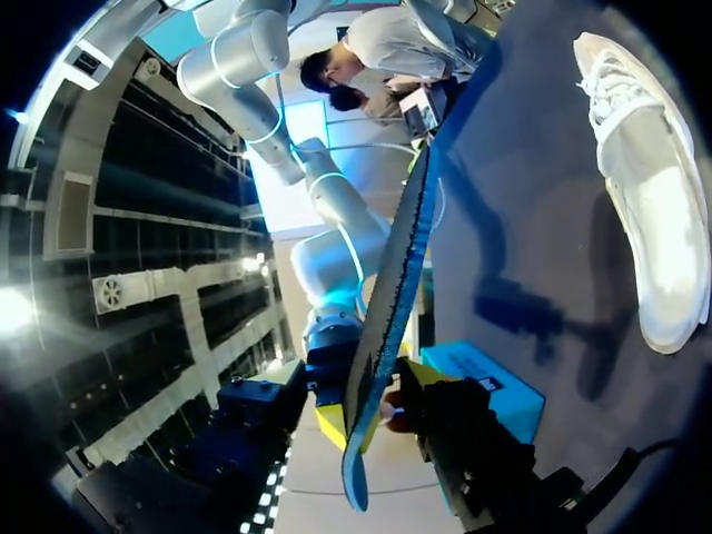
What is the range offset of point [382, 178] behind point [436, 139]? Around 1.36m.
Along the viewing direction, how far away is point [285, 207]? Around 1.88m.
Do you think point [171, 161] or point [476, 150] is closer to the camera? Point [476, 150].
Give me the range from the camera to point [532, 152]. Around 0.26m.
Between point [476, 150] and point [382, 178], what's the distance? Around 1.67m.
